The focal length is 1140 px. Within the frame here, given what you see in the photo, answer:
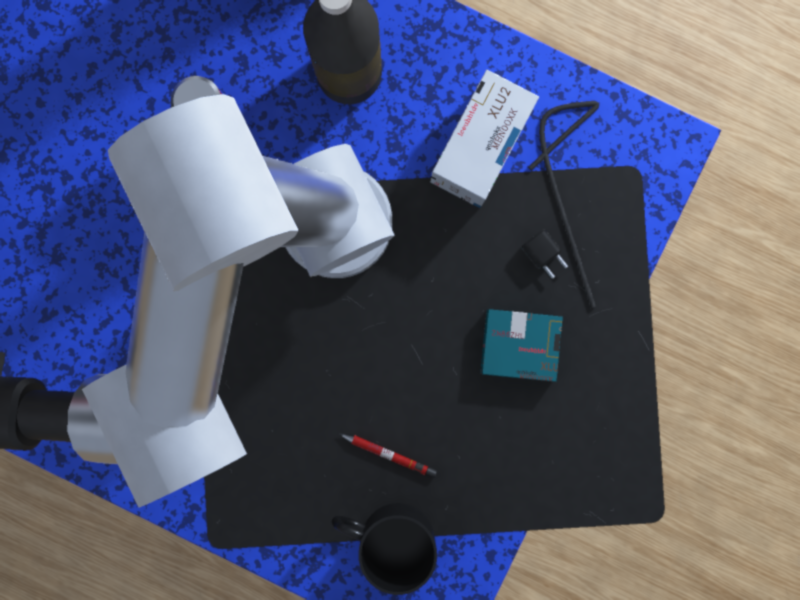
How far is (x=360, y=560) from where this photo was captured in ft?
3.97

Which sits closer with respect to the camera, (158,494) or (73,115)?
(158,494)

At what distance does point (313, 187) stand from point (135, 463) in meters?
0.27

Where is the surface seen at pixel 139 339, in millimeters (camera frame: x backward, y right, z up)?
(-852, -194, -29)

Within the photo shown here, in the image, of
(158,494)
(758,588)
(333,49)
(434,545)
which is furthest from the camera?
(758,588)

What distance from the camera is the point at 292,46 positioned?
1.32 metres

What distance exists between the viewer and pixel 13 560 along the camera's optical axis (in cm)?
209.0

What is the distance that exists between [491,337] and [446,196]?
6.77 inches

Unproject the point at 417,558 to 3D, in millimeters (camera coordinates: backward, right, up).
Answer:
(-1297, 20, -293)

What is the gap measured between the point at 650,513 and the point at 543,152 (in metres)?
0.43

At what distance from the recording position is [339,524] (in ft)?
4.03

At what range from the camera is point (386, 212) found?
1.28 m

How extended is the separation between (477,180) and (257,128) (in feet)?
0.89

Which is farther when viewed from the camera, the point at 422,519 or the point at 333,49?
the point at 422,519

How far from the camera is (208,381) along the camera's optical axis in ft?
2.88

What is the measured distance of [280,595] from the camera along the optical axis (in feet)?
6.85

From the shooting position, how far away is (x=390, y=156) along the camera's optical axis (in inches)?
51.89

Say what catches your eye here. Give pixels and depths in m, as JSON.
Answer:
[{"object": "bottle", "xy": [344, 48], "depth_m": 1.110}, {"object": "pen", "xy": [390, 455], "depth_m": 1.295}]
